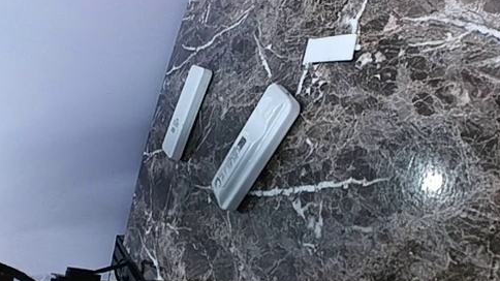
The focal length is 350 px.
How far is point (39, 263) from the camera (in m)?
0.646
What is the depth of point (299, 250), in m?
0.276
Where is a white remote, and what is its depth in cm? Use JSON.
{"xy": [197, 83], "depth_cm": 47.8}
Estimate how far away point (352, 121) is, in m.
0.254
